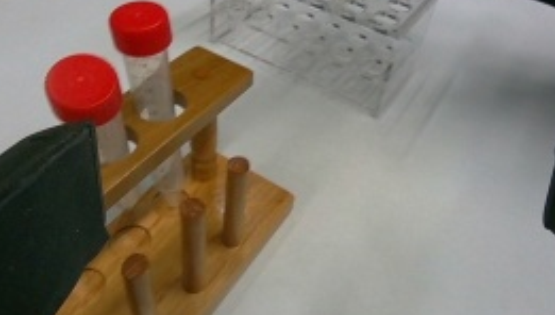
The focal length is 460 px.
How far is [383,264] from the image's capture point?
0.253 metres

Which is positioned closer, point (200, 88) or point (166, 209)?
point (200, 88)

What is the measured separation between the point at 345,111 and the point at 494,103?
0.412ft

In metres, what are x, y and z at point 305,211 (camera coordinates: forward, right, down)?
(0.273, 0.016, 0.031)

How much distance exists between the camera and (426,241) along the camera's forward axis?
26.7 centimetres

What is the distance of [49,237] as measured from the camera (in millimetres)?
71

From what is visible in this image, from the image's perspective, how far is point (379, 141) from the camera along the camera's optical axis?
32.1cm

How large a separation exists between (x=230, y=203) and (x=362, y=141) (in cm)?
14.1

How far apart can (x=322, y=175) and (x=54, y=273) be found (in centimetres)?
23.0

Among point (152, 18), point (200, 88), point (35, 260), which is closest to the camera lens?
point (35, 260)

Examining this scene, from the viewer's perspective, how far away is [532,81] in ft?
1.277

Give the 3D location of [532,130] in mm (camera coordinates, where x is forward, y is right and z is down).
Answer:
(344, 192, -20)

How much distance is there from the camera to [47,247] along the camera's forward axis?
0.232 feet

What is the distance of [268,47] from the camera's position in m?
0.377

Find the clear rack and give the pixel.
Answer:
(330, 26)

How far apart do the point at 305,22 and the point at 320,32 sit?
0.043 ft

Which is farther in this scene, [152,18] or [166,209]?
[166,209]

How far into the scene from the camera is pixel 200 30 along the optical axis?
393mm
